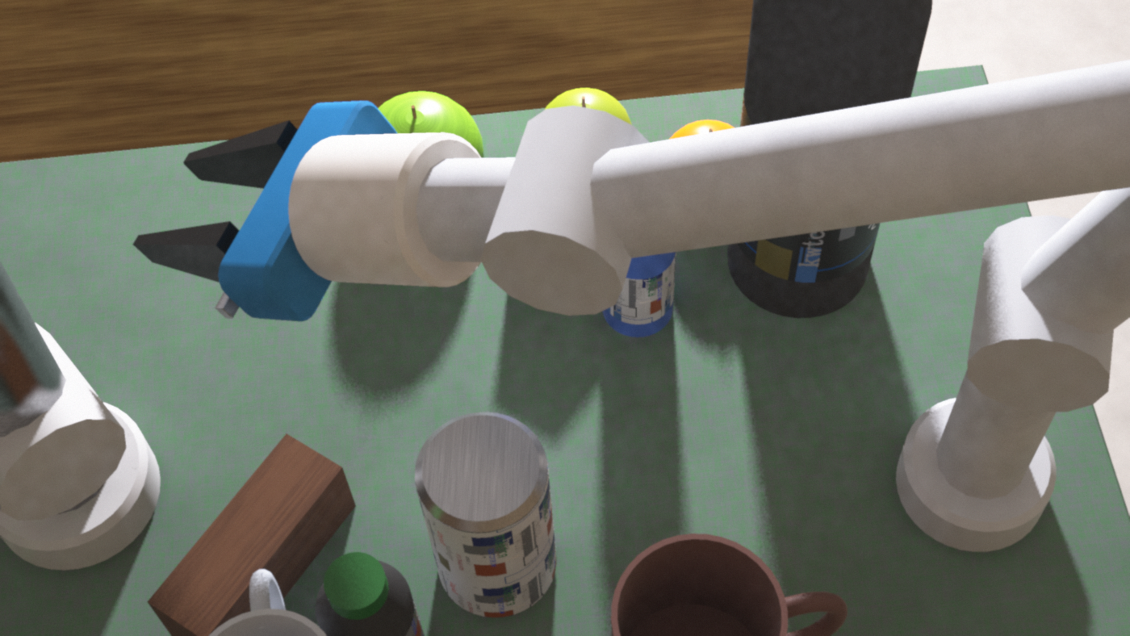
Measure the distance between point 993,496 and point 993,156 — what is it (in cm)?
29.9

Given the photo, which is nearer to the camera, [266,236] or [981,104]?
[981,104]

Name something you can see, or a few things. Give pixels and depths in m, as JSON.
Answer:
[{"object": "block", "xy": [257, 539], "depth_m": 0.814}]

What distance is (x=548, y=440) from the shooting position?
0.896 metres

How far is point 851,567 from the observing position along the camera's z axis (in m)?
0.848

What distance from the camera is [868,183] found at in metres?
0.603

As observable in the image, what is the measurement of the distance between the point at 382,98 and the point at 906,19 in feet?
2.501

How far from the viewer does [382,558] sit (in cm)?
86.0

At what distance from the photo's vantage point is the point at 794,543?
85.6 centimetres

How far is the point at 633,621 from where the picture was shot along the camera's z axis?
0.817m

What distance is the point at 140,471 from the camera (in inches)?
33.69

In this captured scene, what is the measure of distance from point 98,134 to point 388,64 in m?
0.283

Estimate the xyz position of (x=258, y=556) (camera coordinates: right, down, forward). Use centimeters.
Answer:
(-16.2, 12.6, 80.9)

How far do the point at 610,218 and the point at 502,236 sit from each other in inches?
1.82

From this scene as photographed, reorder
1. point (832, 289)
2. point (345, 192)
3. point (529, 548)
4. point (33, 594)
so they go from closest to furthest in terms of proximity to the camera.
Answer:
point (345, 192) → point (529, 548) → point (33, 594) → point (832, 289)

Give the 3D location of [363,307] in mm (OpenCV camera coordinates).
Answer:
(-125, -6, 949)

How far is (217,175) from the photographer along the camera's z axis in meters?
0.842

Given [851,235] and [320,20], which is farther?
[320,20]
